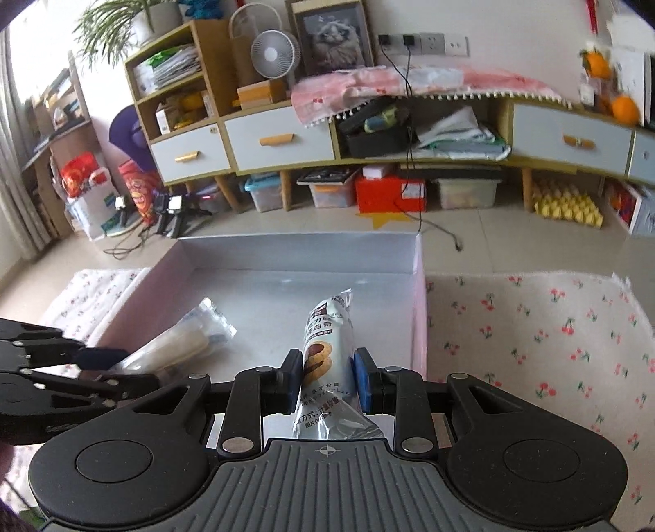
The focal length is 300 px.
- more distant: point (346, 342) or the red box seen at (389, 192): the red box seen at (389, 192)
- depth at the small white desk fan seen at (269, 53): 0.808 metres
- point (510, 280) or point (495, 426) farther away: point (510, 280)
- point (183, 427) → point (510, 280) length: 0.278 metres
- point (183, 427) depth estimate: 0.059 metres
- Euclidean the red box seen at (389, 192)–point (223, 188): 0.648 metres
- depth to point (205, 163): 1.030 metres
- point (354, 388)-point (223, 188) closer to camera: point (354, 388)
